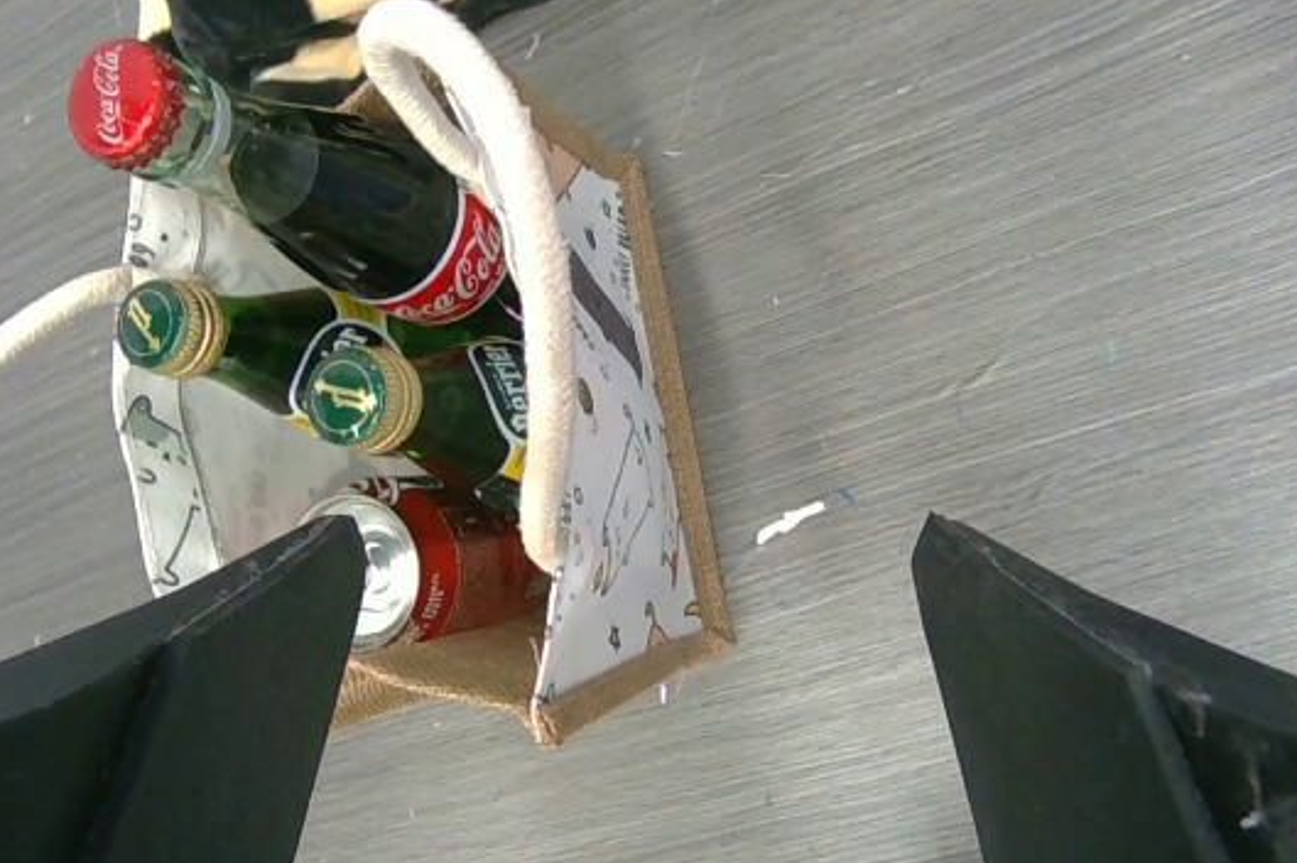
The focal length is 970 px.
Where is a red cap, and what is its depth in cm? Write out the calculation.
Pixel: (126, 96)
Edge pixels: (98, 157), (153, 47)
Size in pixels = √((153 - 98)² + (157 - 47)²) = 123 px
Actual size ≈ 2.5 cm
Depth = focal length × actual size / size in pixels = 970 × 2.5 / 123 = 19.7 cm
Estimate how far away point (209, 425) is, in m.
0.342
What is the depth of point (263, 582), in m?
0.113
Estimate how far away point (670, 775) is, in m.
0.407
